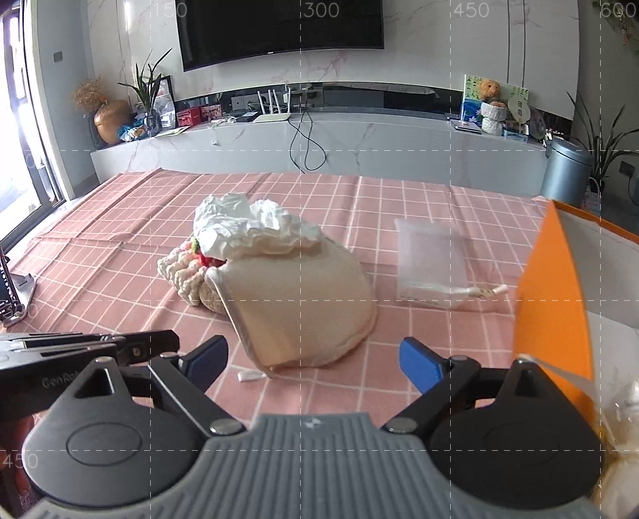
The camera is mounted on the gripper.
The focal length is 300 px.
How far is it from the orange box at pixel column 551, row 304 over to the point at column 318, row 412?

Roughly 19.6 cm in a straight line.

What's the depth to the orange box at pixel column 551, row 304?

It's about 16.8 cm away.

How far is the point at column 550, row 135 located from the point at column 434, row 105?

roughly 70.5 cm

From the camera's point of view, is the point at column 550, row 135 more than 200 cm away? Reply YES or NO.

NO

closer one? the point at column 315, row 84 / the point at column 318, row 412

The point at column 318, row 412 is nearer.

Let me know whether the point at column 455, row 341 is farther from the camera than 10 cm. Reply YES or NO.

YES

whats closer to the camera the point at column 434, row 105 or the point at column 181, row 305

I'd say the point at column 181, row 305.

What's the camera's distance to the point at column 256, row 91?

Roughly 160.6 cm from the viewpoint.

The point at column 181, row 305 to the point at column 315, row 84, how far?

The distance is about 164.6 cm.

